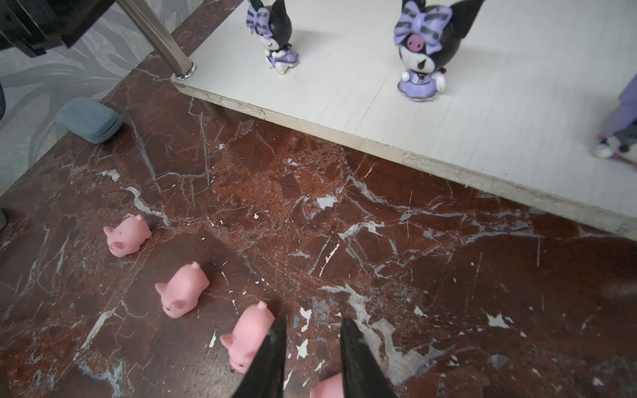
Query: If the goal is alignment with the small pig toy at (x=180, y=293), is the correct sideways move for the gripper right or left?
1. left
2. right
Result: 1
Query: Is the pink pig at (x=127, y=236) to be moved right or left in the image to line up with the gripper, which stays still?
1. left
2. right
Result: 2
